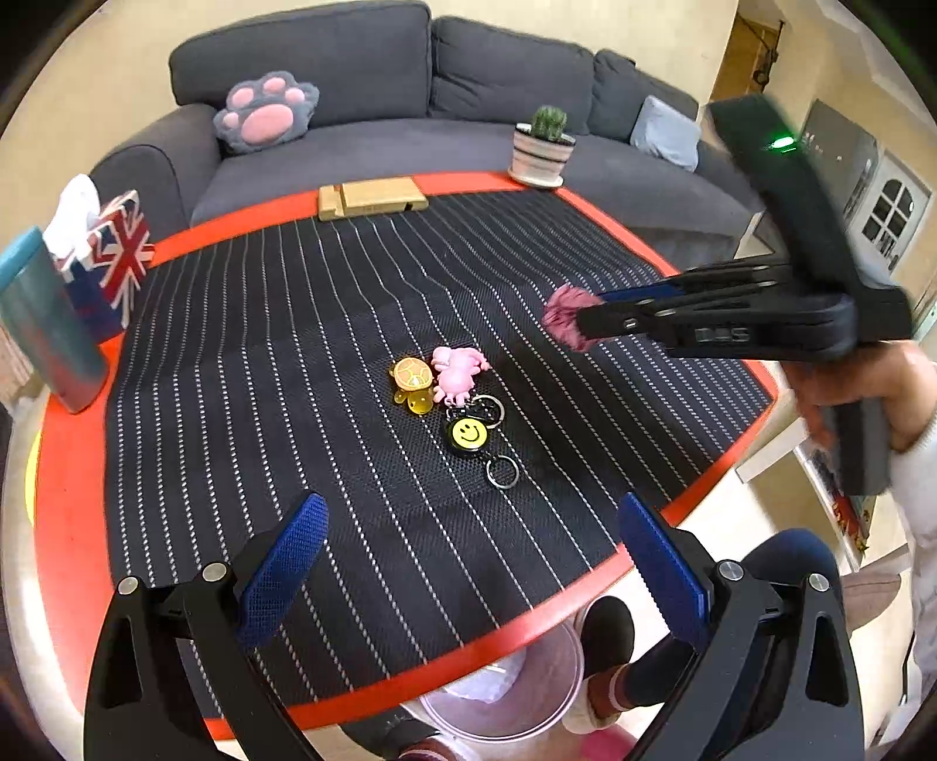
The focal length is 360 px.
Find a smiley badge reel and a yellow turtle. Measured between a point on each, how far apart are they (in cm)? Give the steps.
Smiley badge reel: pixel (469, 434), depth ≈ 20.6 cm
Yellow turtle: pixel (413, 378), depth ≈ 22.2 cm
Gap in the image plane ≈ 4.8 cm
Depth gap = 22.2 − 20.6 = 1.6 cm
Straight-line distance = √(gap in the image plane² + depth gap²) = √(4.8² + 1.6²) = 5.1 cm
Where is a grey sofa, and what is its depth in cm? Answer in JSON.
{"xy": [375, 117], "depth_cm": 82.4}
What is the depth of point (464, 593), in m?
0.161
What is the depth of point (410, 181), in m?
0.406
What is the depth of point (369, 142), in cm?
65.8
